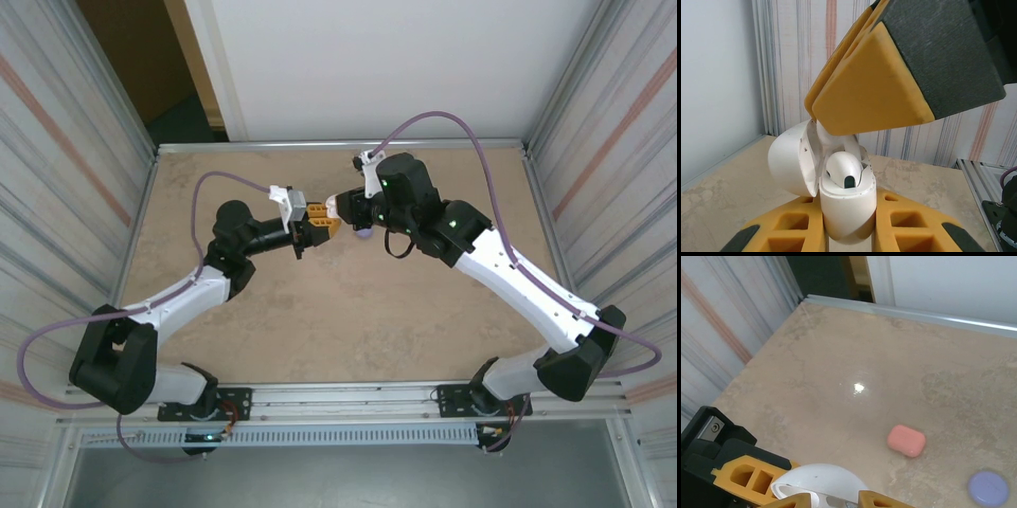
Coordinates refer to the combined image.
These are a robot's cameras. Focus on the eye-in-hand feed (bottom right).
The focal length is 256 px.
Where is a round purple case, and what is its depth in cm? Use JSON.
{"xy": [988, 489], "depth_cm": 35.0}
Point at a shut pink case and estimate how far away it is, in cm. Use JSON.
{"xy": [907, 440], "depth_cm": 42.4}
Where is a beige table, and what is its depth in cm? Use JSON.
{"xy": [841, 367], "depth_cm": 58.3}
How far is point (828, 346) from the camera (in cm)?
63.5
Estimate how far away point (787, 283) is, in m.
0.768
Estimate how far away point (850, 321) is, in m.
0.662
